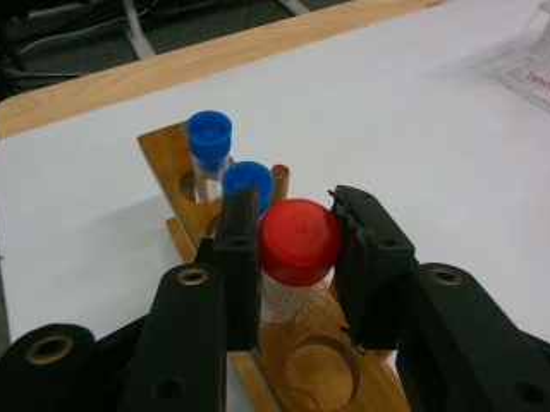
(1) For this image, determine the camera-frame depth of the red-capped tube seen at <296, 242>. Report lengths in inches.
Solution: ~3.5 in
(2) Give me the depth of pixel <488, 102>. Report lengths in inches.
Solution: ~13.6 in
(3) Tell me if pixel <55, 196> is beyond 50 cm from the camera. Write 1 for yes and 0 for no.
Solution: 0
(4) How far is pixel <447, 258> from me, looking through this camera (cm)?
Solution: ~24.3 cm
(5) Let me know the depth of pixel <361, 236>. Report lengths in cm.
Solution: ~7.8 cm
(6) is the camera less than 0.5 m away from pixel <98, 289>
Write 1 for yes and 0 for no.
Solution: 1
